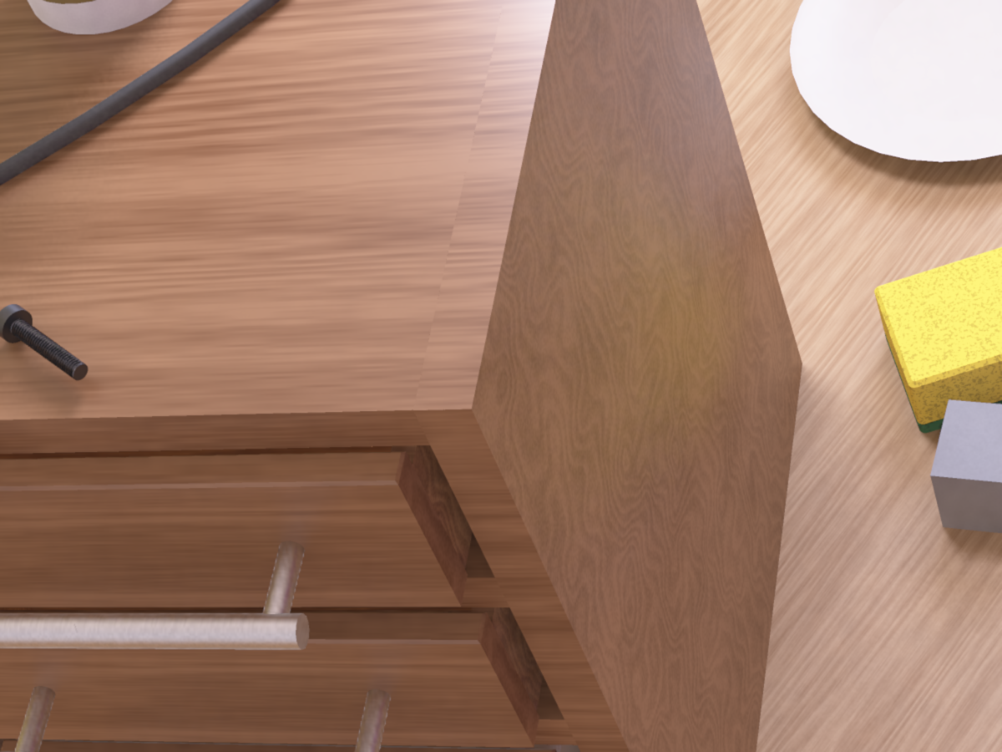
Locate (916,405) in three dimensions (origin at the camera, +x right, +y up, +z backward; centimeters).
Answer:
(18.3, -1.3, -116.8)

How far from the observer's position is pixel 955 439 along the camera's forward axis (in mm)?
1130

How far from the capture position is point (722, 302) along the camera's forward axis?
1073 mm

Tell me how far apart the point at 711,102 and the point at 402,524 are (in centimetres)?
32.6

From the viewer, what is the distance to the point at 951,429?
1.133 metres

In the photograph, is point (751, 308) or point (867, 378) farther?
point (867, 378)

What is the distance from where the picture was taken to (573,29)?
0.875 metres

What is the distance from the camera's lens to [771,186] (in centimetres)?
129.6

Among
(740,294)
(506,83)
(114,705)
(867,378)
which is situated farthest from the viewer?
(867,378)

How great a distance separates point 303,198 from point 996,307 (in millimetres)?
438

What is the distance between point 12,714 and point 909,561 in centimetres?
40.6

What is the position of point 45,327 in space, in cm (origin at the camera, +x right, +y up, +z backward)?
(-14.2, 1.5, -82.9)

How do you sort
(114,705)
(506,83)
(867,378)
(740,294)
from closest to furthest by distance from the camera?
(506,83)
(114,705)
(740,294)
(867,378)

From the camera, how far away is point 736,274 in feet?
3.607

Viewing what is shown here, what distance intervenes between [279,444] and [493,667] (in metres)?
0.118

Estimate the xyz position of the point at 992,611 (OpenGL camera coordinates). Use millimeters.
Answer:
(208, -99, -1121)

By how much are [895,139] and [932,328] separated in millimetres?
138

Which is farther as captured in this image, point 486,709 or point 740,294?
point 740,294

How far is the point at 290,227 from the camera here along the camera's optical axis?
82.7 centimetres

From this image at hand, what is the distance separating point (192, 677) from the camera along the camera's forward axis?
901 mm

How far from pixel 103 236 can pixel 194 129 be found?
1.90 inches

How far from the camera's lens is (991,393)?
1.170 metres
